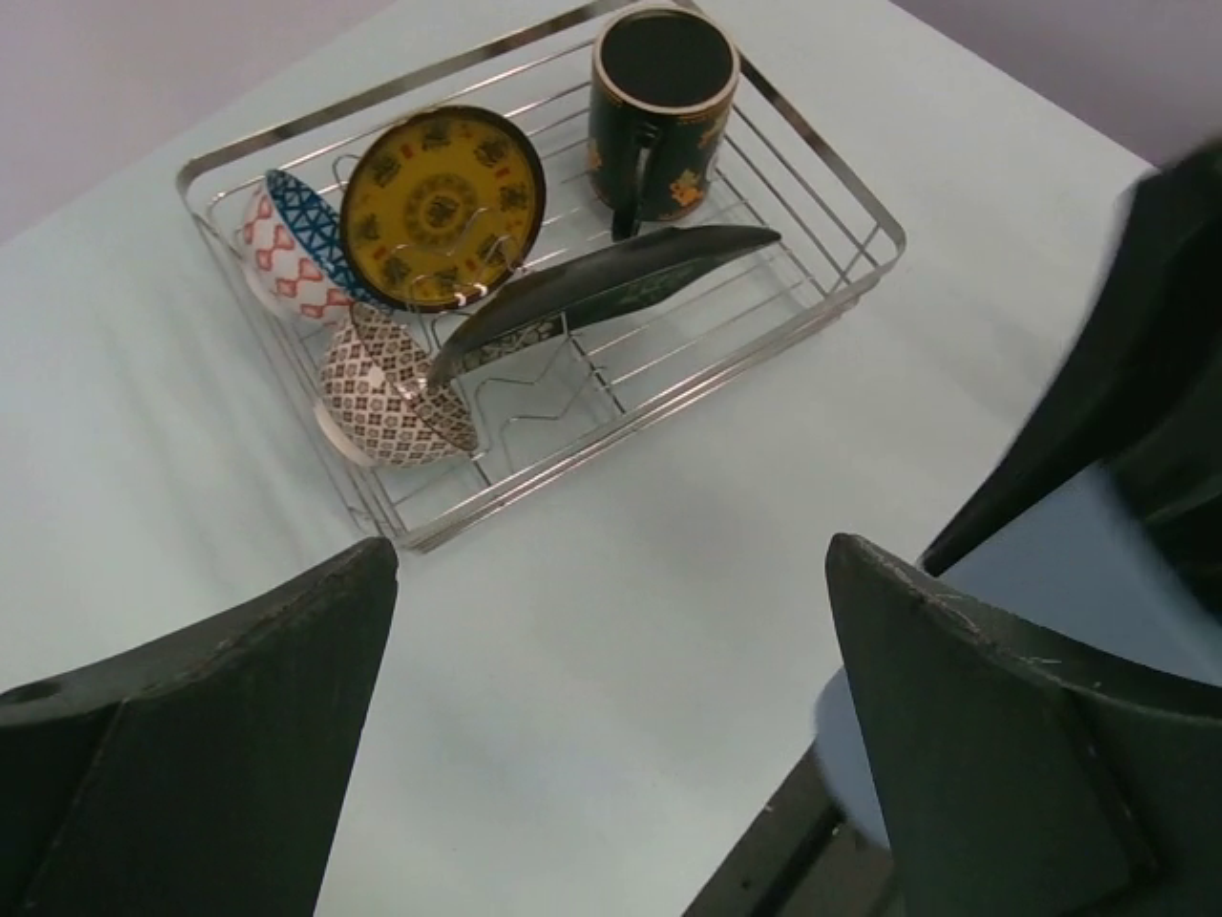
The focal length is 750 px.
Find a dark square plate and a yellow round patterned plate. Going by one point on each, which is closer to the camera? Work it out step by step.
Dark square plate: pixel (604, 287), depth ≈ 36.5 cm
Yellow round patterned plate: pixel (442, 205), depth ≈ 51.4 cm
Depths: 36.5 < 51.4
Closer: dark square plate
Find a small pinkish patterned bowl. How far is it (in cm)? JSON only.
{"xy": [390, 383], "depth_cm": 41.2}
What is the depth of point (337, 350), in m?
0.425
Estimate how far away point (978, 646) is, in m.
0.089
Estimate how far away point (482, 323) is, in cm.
35.8
